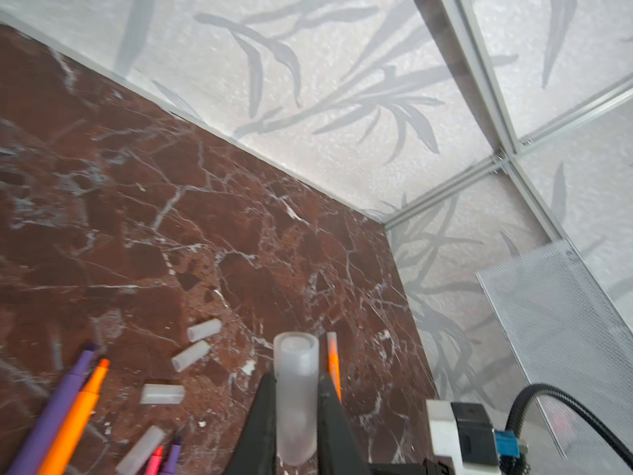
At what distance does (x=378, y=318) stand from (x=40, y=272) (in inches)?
23.10

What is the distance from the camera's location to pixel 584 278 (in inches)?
23.65

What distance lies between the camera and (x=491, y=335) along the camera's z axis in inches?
28.00

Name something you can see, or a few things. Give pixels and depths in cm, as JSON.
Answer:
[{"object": "translucent pen cap", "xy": [296, 411], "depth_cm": 7.5}]

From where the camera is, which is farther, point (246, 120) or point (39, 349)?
point (246, 120)

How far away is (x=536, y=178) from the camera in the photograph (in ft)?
2.363

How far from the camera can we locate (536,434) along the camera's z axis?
620 mm

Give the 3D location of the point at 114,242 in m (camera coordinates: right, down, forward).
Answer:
(-0.224, 0.005, 0.279)

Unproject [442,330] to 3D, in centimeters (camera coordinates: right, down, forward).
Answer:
(35.5, 24.7, 78.8)

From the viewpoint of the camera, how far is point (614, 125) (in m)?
0.648

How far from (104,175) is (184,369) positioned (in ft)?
0.760

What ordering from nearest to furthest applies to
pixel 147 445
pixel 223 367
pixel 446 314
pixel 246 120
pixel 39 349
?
pixel 39 349
pixel 147 445
pixel 223 367
pixel 246 120
pixel 446 314

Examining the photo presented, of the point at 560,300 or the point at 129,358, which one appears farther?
the point at 560,300

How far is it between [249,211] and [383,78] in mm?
345

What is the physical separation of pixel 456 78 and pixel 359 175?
11.13 inches

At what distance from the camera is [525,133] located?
2.364 feet

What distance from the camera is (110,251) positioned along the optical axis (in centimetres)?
27.3

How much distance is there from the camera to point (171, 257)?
0.321 metres
